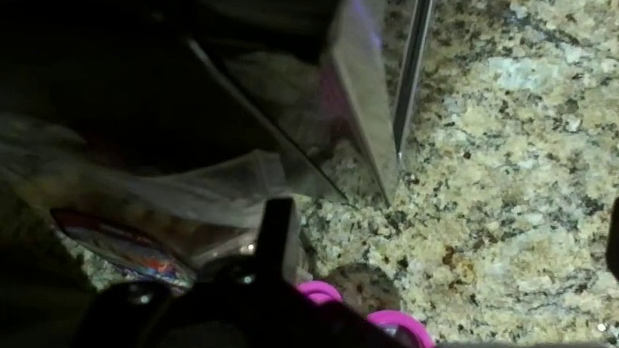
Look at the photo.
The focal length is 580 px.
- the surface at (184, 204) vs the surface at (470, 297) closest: The surface at (184, 204)
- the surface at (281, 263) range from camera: 125 millimetres
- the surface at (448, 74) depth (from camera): 392 millimetres
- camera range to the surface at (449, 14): 399 millimetres
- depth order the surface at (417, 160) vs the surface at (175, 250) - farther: The surface at (417, 160)
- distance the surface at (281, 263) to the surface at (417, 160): 276 millimetres
